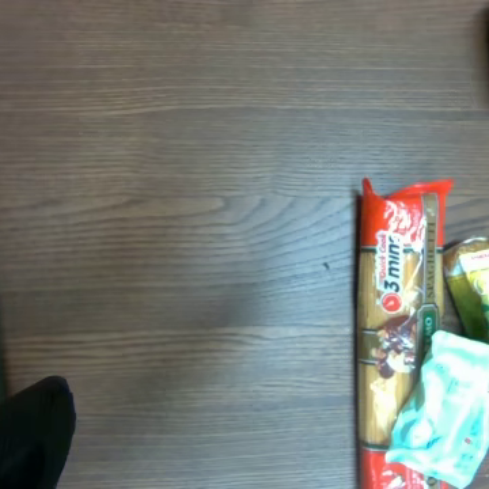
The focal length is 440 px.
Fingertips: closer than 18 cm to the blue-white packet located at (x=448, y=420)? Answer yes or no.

no

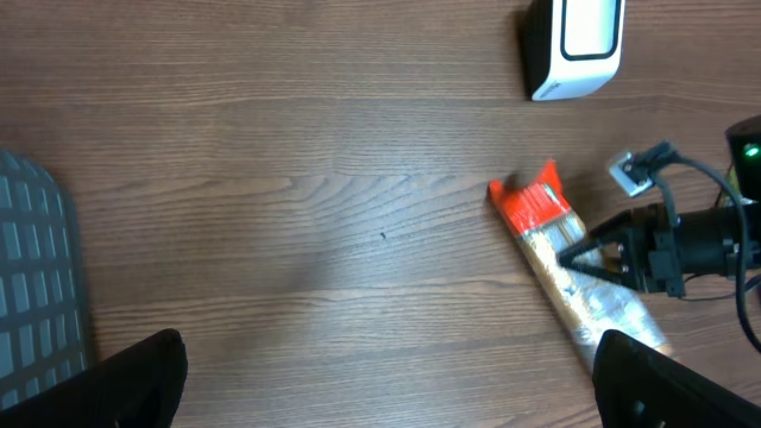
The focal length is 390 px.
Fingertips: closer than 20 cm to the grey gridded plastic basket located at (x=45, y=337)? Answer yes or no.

no

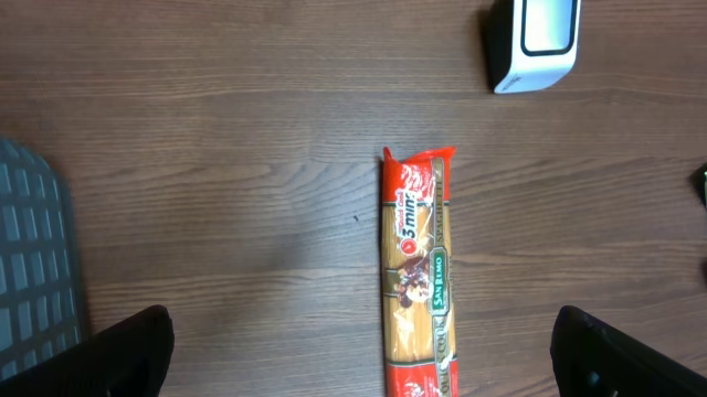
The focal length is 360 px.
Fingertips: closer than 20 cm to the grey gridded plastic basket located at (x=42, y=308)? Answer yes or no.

no

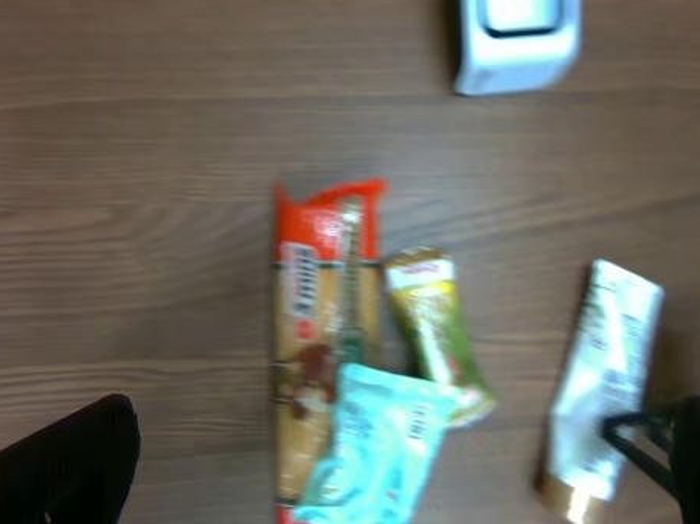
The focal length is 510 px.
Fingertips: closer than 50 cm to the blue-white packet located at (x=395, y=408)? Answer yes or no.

yes

